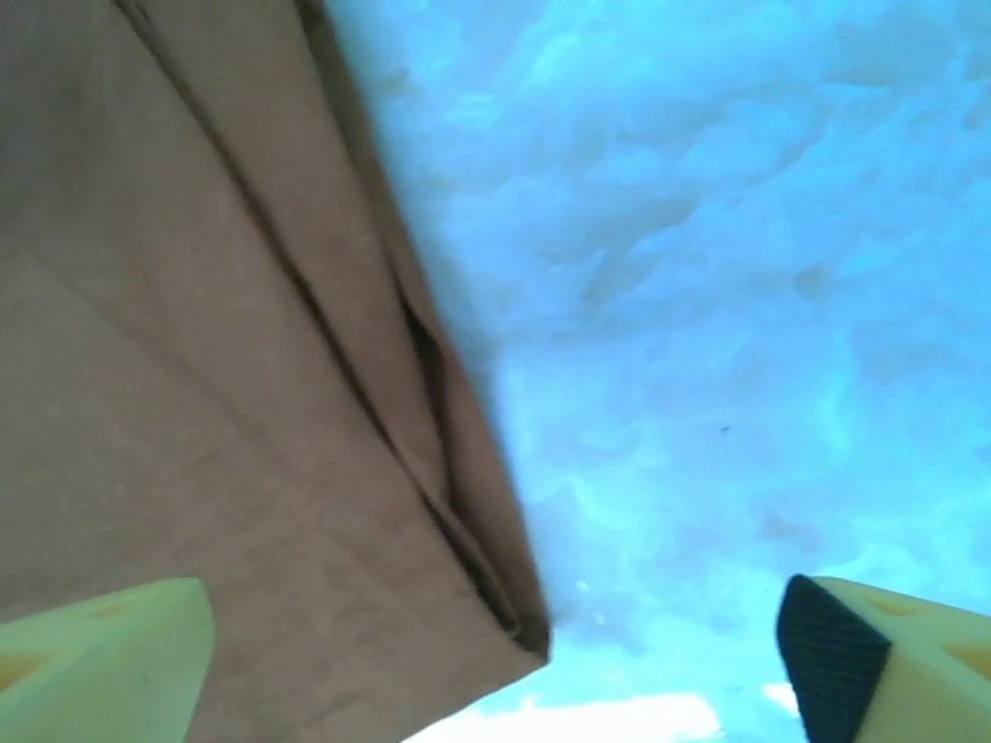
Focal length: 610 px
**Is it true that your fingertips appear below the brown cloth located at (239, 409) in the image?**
Yes.

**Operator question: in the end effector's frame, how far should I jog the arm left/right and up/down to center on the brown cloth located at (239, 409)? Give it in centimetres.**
To center the brown cloth located at (239, 409) on the tool axis, the gripper moves 9.7 centimetres left and 3.8 centimetres down.

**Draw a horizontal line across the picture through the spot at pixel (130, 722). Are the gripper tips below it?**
No.

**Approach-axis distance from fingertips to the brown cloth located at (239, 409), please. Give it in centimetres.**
Roughly 13.3 centimetres ahead of the tips.

